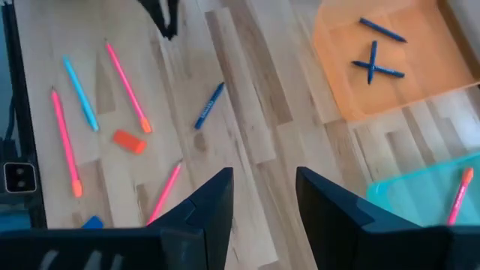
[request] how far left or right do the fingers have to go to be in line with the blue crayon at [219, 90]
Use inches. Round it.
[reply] 2 inches to the left.
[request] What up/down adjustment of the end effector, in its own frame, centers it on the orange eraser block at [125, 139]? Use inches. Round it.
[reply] 3 inches down.
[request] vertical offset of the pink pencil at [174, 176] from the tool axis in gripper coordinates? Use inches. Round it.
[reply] 5 inches down.
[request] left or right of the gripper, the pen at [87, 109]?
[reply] Left.
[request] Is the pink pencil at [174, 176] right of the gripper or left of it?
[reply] Left.
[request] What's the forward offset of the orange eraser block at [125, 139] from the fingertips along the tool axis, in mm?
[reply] 257 millimeters.
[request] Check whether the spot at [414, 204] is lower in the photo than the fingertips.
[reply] Yes.
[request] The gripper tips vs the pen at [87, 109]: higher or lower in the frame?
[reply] Lower.
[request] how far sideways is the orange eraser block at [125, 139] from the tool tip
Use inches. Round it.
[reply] 8 inches to the left.
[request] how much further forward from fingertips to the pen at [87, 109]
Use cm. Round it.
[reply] 28 centimeters.
